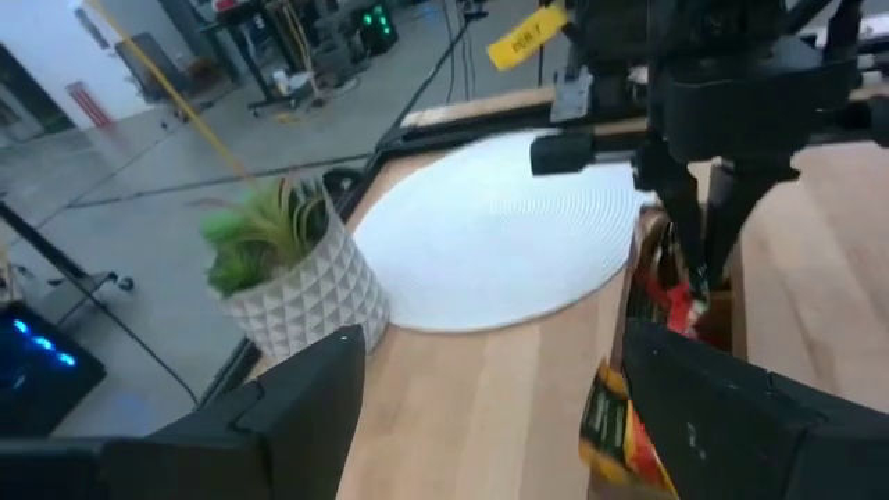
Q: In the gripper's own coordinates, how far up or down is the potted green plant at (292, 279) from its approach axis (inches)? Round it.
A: down by 3 in
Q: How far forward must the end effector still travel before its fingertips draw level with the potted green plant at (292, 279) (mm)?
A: 234 mm
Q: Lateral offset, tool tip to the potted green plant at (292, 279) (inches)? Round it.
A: left by 5 in
